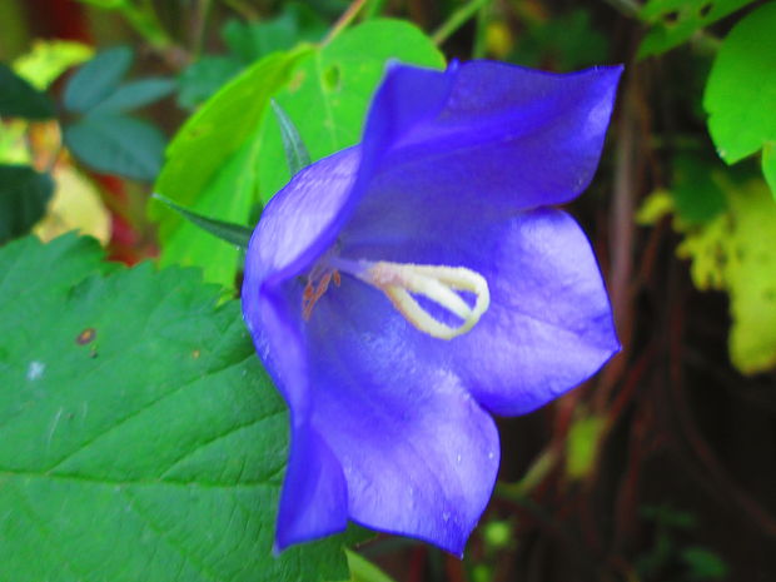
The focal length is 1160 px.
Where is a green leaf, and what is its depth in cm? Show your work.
Pixel: (219, 168)
Endpoints: (182, 263), (269, 55)
Span in pixels = sqrt((269 - 182)**2 + (263 - 55)**2) = 225 px
True span ~ 2.5 cm
Distance = focal length * true span / span in pixels = 1160 * 2.5 / 225 = 12.9 cm
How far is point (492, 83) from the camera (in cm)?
8.9
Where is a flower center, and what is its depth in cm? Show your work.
Pixel: (407, 288)
Endpoints: (309, 275), (490, 303)
Span in pixels = sqrt((490 - 309)**2 + (303 - 275)**2) = 183 px
True span ~ 1.6 cm
Distance = focal length * true span / span in pixels = 1160 * 1.6 / 183 = 10.1 cm
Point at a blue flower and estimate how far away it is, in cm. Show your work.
Pixel: (431, 294)
Endpoints: (333, 531), (521, 69)
Span in pixels = sqrt((521 - 333)**2 + (531 - 69)**2) = 499 px
True span ~ 4.2 cm
Distance = focal length * true span / span in pixels = 1160 * 4.2 / 499 = 9.8 cm
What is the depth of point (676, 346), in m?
0.16
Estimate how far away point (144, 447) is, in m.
0.10
